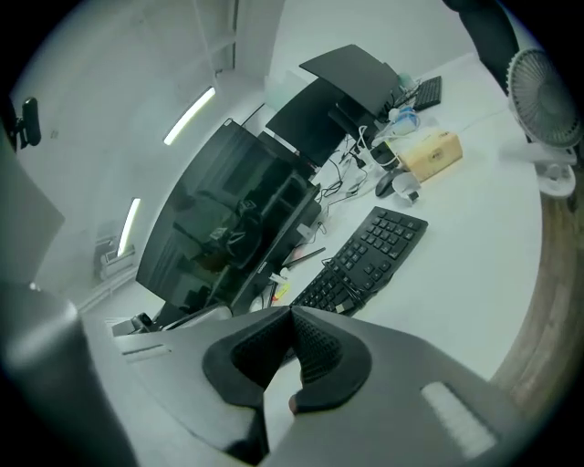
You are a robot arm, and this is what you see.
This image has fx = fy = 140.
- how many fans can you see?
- There is one fan, at the right side.
- Is the spot at pixel column 265, row 151 out past 50 centimetres from the camera?
- No
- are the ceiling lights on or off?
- The ceiling lights are on.
- depth from camera for the spot at pixel column 385, row 181
Spell it out.
- Twenty-eight centimetres
- Compute the depth difference, the spot at pixel column 183, row 130 minus the spot at pixel column 328, row 306. Spell it out.
- One hundred seventy-three centimetres
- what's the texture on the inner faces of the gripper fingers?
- a fine grid of small bumps or dimples
- Camera-to-keyboard seen at column 365, row 255 range? Spell it out.
- Twenty-four centimetres
